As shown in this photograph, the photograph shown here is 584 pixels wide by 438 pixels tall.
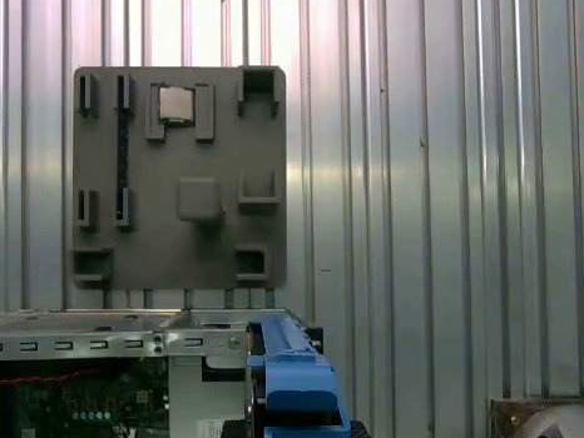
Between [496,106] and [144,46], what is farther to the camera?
[496,106]

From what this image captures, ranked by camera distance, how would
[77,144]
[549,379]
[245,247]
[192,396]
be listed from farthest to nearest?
[549,379], [77,144], [245,247], [192,396]

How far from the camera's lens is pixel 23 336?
11.70 inches

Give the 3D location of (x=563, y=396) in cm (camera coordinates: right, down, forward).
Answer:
(27.6, 18.1, 51.2)

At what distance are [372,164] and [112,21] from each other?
0.982 feet

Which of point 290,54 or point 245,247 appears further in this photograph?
point 290,54

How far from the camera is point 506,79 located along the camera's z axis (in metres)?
0.538

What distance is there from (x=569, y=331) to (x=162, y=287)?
0.415m

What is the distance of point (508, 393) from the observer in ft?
1.660

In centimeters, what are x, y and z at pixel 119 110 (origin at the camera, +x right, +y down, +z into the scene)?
(-16.3, -10.3, 46.8)

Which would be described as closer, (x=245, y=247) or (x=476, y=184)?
(x=245, y=247)

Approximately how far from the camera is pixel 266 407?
121 mm

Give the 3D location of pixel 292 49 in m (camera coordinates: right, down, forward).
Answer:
(0.000, -0.172, 0.517)

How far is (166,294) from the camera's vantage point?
0.477 metres

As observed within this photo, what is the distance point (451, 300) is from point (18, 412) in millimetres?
434

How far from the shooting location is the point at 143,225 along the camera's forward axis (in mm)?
476

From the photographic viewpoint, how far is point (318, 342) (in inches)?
12.50

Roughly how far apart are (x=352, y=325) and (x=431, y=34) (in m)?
0.311

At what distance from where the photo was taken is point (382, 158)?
51.8 cm

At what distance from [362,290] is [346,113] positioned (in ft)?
0.594

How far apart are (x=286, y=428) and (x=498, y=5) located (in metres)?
0.553

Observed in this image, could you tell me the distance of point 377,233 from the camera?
507 millimetres

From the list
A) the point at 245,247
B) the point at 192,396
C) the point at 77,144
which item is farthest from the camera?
the point at 77,144
